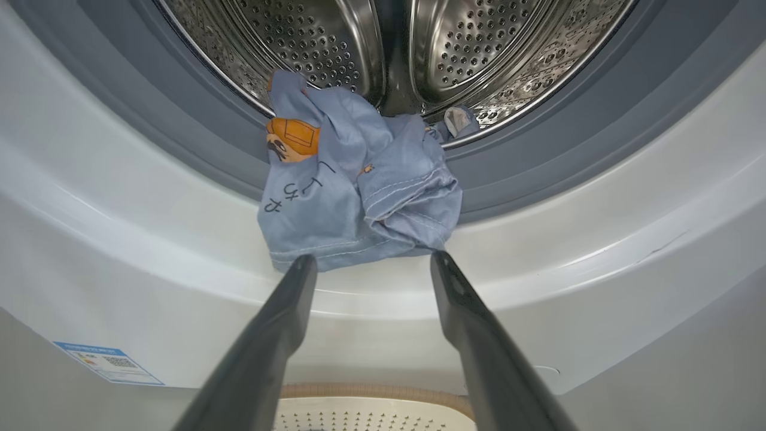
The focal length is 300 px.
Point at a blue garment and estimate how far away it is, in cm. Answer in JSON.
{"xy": [360, 204], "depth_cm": 15.6}
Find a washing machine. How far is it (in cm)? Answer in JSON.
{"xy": [607, 168], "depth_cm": 15.6}
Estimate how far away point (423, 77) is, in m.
0.428
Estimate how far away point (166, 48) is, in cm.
14.5
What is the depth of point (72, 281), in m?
0.181
